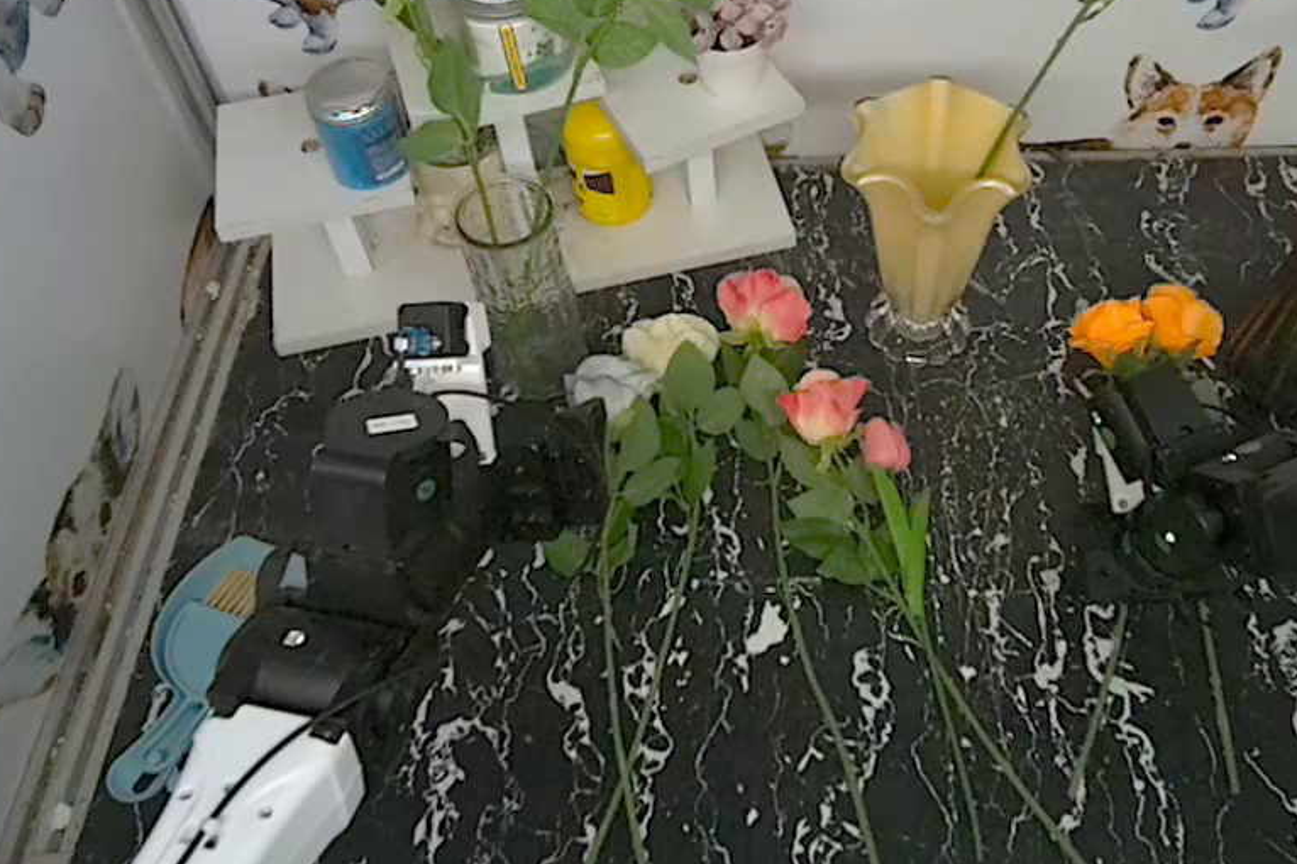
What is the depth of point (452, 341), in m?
0.69
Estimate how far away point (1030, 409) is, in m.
1.06
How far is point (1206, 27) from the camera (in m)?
1.18
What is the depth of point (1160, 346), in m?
1.07
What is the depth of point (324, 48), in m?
1.17
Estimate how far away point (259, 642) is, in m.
0.57
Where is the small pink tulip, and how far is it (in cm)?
(889, 449), 99.5 cm
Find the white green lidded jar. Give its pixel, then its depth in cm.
(510, 51), 93.5 cm
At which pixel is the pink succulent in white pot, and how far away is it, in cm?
(730, 43), 100.7 cm
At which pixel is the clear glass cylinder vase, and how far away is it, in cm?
(518, 271), 98.9 cm
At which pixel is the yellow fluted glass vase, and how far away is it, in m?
(937, 165), 1.018 m
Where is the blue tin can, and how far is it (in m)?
(361, 104), 0.954 m
